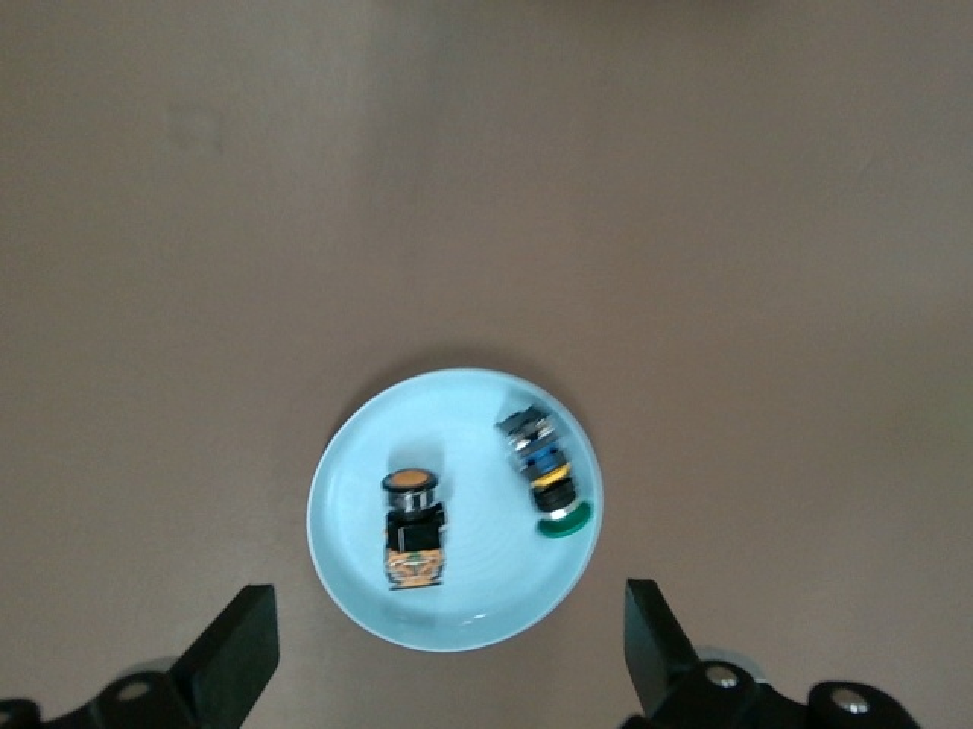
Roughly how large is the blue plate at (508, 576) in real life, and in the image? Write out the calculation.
True size ≈ 18.4 cm
Edges: (307, 510), (601, 510)
Size in the image = 601 - 307 = 294 px
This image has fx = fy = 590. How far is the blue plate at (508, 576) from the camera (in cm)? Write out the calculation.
Distance = focal length × true size / size in the image = 590 × 18.4 / 294 = 36.9 cm
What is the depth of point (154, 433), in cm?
34.5
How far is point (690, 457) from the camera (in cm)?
41.5
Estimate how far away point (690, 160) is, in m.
0.383
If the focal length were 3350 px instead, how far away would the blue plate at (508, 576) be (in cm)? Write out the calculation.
Distance = focal length × true size / size in the image = 3350 × 18.4 / 294 = 209.7 cm
